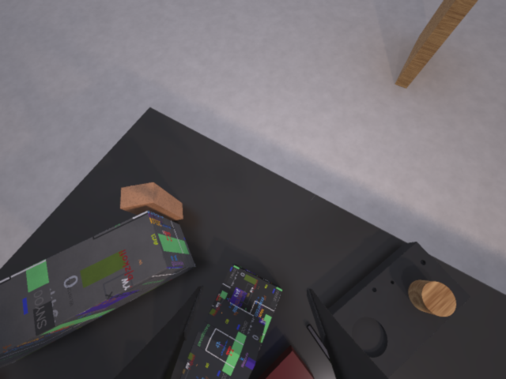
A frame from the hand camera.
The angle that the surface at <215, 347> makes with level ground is 28 degrees.
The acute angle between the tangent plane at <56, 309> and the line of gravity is 90 degrees.
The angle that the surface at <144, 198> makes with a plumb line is 90 degrees.
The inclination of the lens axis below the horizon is 70 degrees.
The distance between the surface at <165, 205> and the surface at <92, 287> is 4.2 inches.
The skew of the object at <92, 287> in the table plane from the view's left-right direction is 27 degrees.
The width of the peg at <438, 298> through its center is 1.3 inches.
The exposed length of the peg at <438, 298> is 0.9 inches.
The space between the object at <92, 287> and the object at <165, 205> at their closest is 0.3 inches.
